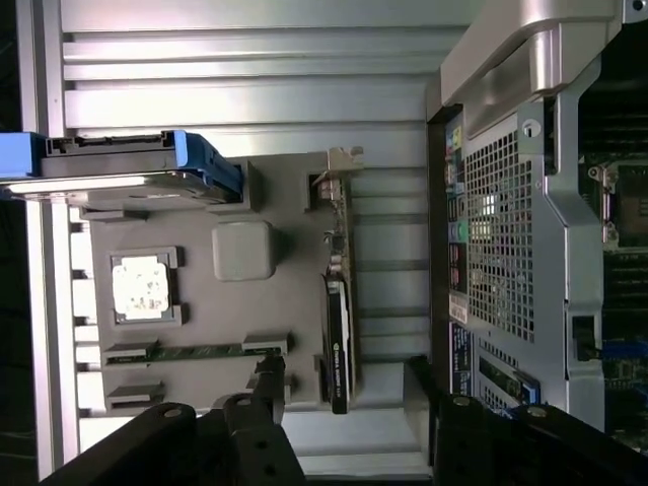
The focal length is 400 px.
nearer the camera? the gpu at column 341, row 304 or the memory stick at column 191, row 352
The gpu.

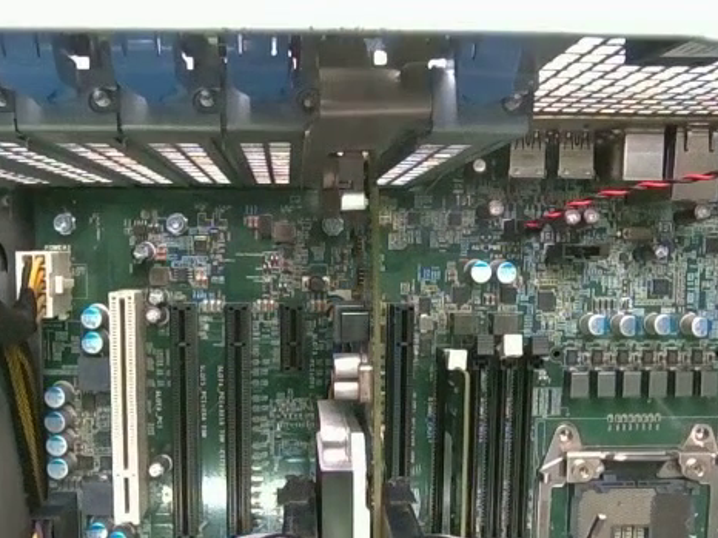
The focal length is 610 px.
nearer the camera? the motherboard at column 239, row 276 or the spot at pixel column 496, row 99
The spot at pixel column 496, row 99.

